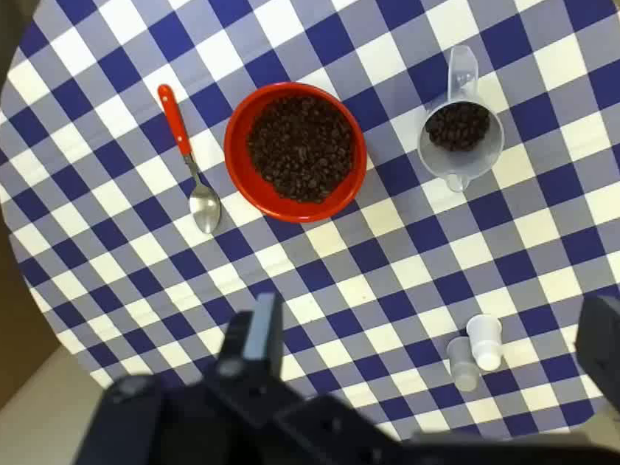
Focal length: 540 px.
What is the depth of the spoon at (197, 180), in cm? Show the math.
True size: about 18.1 cm
Edge pixels: (174, 95), (212, 233)
Size in pixels = sqrt((212 - 174)^2 + (233 - 95)^2) = 143 px
Depth = focal length * true size / size in pixels = 540 * 18.1 / 143 = 68.3 cm
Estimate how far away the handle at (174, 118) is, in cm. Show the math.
True size: about 8.7 cm
Edge pixels: (162, 84), (187, 155)
Size in pixels = sqrt((187 - 162)^2 + (155 - 84)^2) = 75 px
Depth = focal length * true size / size in pixels = 540 * 8.7 / 75 = 62.6 cm
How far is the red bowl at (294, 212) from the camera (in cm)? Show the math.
True size: about 15.8 cm
Edge pixels: (243, 100), (346, 204)
Size in pixels = sqrt((346 - 243)^2 + (204 - 100)^2) = 146 px
Depth = focal length * true size / size in pixels = 540 * 15.8 / 146 = 58.4 cm
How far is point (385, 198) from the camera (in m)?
0.66
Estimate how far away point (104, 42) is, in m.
0.63
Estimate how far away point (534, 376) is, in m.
0.75
